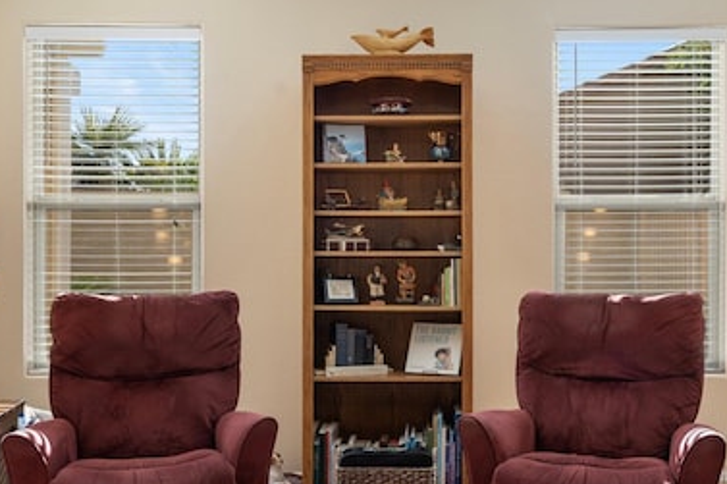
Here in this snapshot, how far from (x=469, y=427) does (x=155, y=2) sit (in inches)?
116

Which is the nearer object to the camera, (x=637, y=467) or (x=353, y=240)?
(x=637, y=467)

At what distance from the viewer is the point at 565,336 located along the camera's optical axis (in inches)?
137

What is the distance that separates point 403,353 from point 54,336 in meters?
1.85

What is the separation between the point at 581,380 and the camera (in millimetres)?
3450

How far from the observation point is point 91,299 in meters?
3.48

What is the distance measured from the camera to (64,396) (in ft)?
11.1

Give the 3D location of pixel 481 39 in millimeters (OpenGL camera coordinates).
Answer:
(631, 1084, -4700)

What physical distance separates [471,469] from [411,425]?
1532mm

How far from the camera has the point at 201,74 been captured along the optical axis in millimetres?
4775

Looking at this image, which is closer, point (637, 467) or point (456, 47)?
point (637, 467)

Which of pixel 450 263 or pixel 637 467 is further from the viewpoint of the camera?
pixel 450 263

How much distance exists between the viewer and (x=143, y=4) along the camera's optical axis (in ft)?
15.7

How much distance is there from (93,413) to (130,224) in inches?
65.0

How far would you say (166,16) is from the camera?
15.7ft

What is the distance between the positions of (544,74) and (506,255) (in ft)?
3.25

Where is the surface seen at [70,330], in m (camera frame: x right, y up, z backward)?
(-1.12, -0.34, -3.44)

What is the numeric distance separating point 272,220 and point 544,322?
1790 millimetres

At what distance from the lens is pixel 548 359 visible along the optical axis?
3497 mm

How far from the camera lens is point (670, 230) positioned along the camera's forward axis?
4.69 metres

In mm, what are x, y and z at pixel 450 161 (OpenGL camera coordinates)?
(450, 419, -4556)
